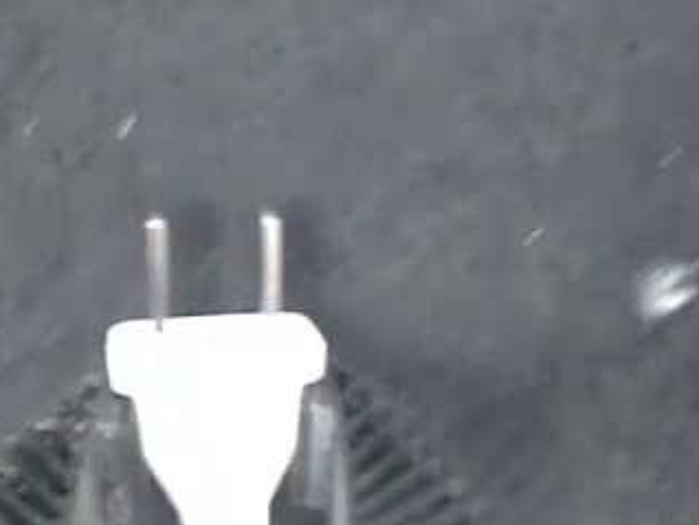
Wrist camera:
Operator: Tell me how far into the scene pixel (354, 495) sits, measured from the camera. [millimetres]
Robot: Approx. 103 millimetres
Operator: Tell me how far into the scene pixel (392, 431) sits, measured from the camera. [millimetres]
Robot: Approx. 111 millimetres
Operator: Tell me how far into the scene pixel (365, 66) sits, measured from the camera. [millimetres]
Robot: Approx. 114 millimetres
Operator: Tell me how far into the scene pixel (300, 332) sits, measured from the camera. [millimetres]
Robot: Approx. 113 millimetres
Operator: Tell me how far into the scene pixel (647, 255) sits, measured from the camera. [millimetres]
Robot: Approx. 128 millimetres
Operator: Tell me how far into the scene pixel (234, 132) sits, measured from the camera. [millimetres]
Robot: Approx. 114 millimetres
